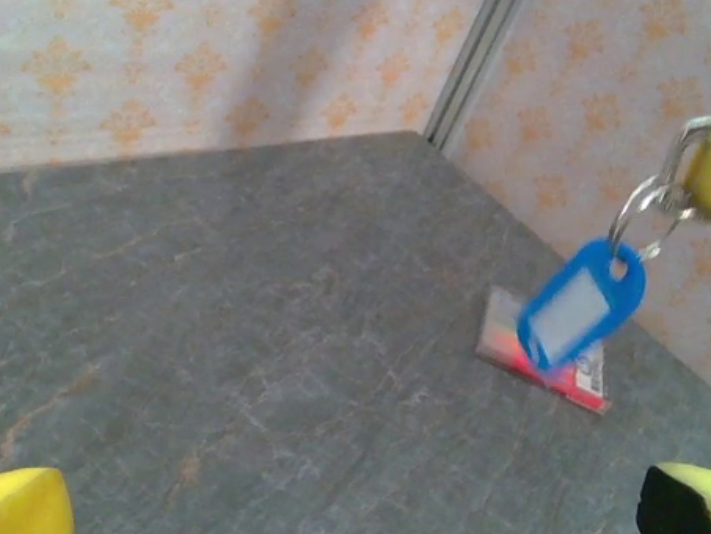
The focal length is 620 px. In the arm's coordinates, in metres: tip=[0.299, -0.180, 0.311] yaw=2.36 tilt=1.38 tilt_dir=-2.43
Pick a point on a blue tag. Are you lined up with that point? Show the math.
Blue tag: at (579, 307)
Where the gripper would land, going straight down: below the picture
Offset right in the picture ≈ 0.066 m
Offset up in the picture ≈ 0.071 m
Picture right, in the arm's axes = (cos(yaw), sin(yaw)) = (cos(2.36), sin(2.36)) = (-0.710, 0.704)
Picture up, in the arm's axes = (-sin(yaw), cos(yaw)) = (-0.704, -0.710)
Move = offset right · picture right + offset up · picture up = 0.066 · (-0.710, 0.704) + 0.071 · (-0.704, -0.710) = (-0.097, -0.004) m
Goal = tip + move = (0.299, -0.180) + (-0.097, -0.004) = (0.202, -0.184) m
Length of the move = √((-0.097)² + (-0.004)²) = 0.097 m
Lined up (within 0.02 m)? 0.097 ≥ 0.02, so no
